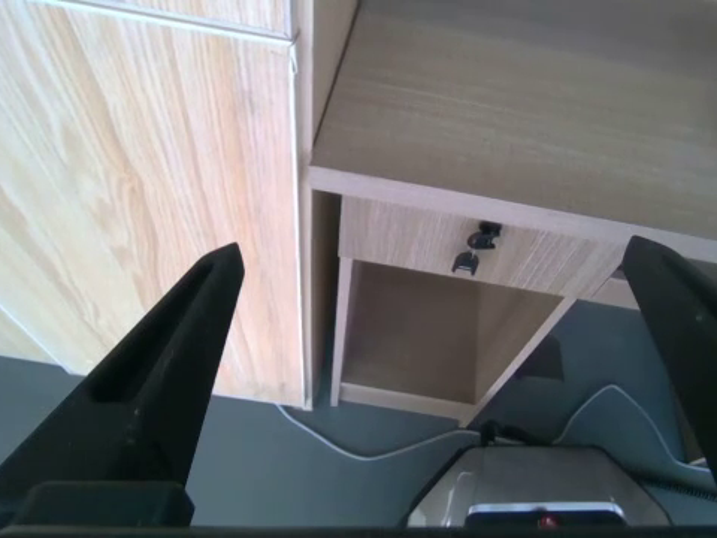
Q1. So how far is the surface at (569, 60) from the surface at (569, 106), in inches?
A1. Roughly 3.5in.

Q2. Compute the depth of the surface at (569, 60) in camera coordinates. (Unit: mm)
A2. Looks like 559mm.

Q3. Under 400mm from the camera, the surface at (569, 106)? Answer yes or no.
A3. No

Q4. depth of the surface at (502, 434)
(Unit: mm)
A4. I'd estimate 1018mm.

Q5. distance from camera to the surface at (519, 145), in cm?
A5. Depth: 46.6cm.

